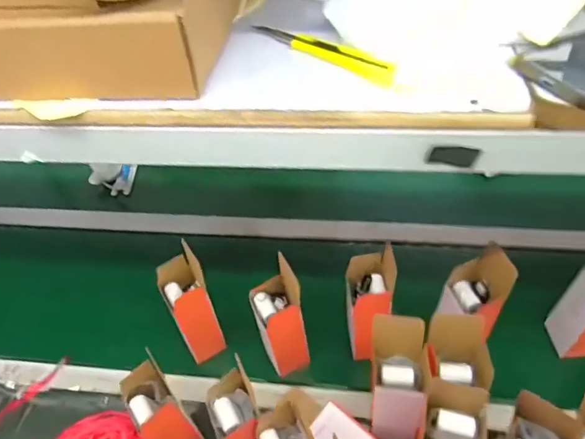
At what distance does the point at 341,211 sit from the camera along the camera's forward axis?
4.140 ft

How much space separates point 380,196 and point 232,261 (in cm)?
46.8

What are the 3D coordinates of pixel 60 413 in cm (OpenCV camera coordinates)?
(-38.3, 32.0, 79.7)

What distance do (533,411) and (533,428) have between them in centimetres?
7.4

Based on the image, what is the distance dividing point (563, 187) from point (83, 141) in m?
0.957

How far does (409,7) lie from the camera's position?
1.370 ft

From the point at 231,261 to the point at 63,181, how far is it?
90.2 cm

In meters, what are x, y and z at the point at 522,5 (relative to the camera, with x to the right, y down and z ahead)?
(0.191, -0.178, 0.402)

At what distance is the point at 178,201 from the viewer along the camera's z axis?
1.183m

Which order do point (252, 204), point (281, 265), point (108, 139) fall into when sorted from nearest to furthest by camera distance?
point (108, 139), point (281, 265), point (252, 204)

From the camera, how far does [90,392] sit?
2.688ft

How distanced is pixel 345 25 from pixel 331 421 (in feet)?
1.735

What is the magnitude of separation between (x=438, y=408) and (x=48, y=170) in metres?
1.412

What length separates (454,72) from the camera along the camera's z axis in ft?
1.263

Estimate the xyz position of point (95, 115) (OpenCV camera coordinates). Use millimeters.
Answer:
(-160, -84, 390)

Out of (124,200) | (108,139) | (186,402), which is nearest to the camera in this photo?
(108,139)

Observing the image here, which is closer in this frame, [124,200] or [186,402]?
[186,402]

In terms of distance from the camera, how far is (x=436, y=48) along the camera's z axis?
40.0 cm

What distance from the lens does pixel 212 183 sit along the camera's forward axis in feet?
3.972

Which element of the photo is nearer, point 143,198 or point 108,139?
point 108,139

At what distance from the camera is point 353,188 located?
1.242m

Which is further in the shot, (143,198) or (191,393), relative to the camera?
(143,198)

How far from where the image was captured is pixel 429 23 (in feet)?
1.341
